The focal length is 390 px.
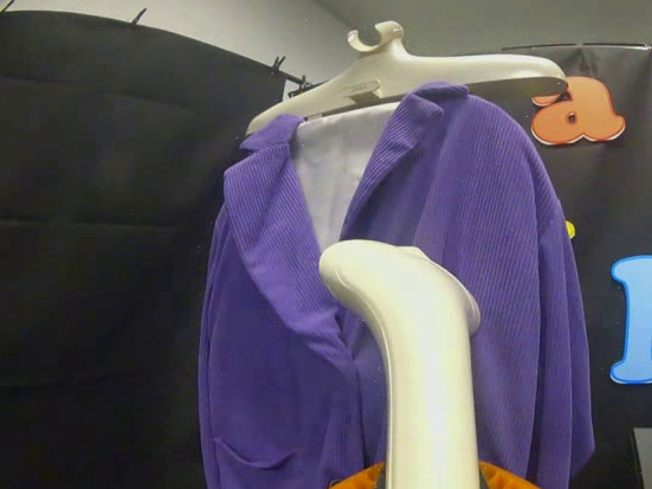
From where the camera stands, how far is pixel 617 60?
2.462 ft

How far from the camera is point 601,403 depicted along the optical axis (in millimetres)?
572

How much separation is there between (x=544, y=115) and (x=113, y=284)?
1.146 metres

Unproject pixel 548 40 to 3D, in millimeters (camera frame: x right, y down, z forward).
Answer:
(1572, -1978, 2334)

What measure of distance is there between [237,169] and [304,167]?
0.224 ft

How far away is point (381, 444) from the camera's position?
234 mm

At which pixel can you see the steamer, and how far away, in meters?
(424, 424), 0.107 meters

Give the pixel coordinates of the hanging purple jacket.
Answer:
(321, 346)

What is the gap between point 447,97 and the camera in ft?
0.962

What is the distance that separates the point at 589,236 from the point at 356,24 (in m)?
2.873

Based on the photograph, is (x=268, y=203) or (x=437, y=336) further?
(x=268, y=203)

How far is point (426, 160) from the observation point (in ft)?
0.939

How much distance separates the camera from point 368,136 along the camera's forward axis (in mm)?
348

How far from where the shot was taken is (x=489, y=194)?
0.252 metres

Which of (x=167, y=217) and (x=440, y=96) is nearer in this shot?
(x=440, y=96)

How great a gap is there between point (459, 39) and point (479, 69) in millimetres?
3017

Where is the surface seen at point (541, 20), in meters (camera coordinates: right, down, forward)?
(1.386, -2.020, 2.113)

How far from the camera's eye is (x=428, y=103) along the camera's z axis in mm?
290

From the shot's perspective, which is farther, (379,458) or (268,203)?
(268,203)
